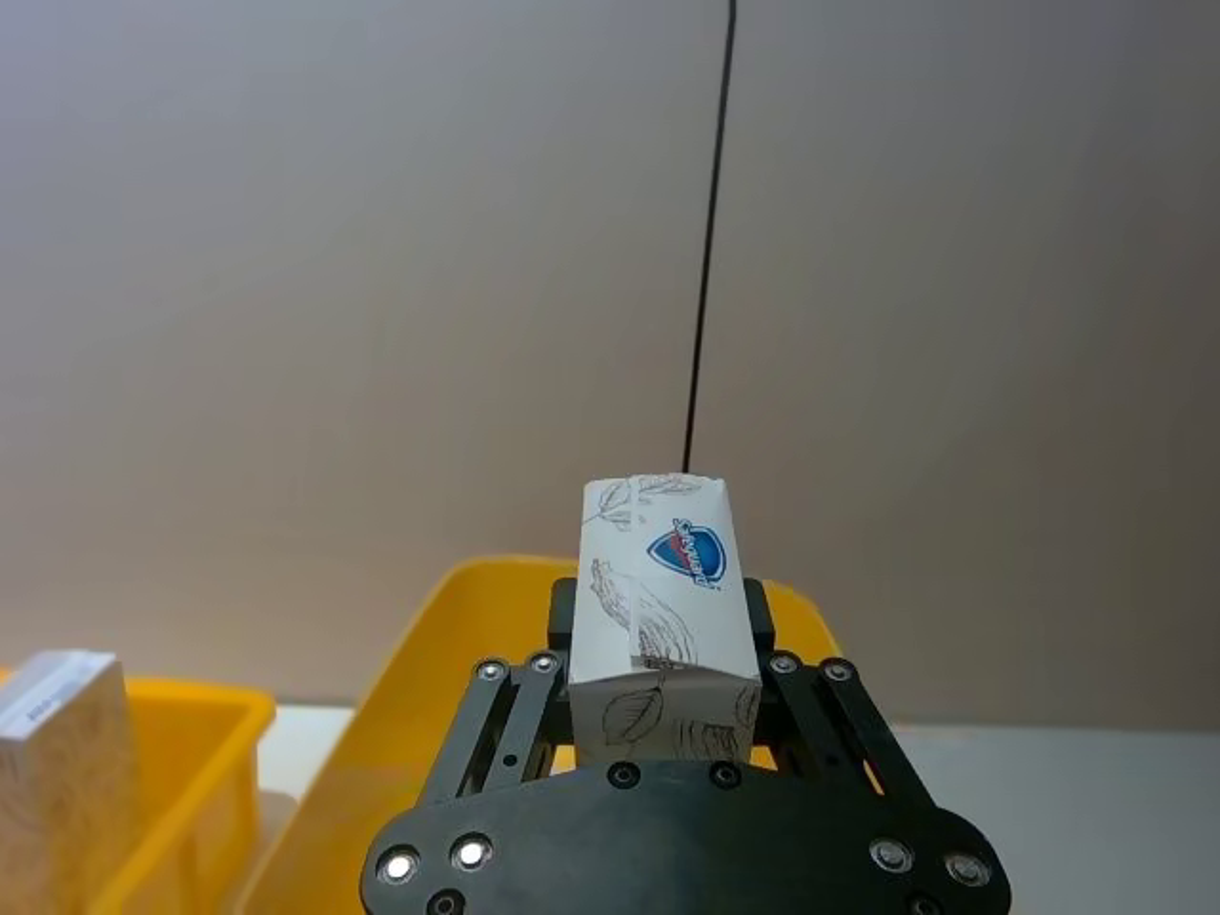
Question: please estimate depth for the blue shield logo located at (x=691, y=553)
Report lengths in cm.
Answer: The blue shield logo located at (x=691, y=553) sits about 15.4 centimeters away.

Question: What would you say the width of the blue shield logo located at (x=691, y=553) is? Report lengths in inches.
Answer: I'd put it at 0.6 inches.

